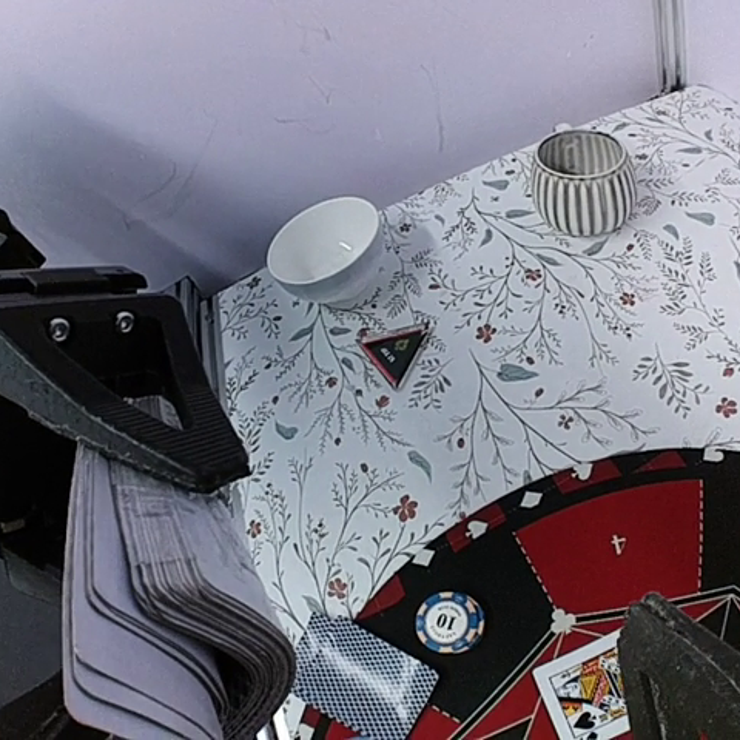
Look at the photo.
Measured from the fingertips, the card located at <580, 685> is 24.5 centimeters away.
Measured from the fingertips, the floral cloth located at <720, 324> is 38.8 centimeters away.
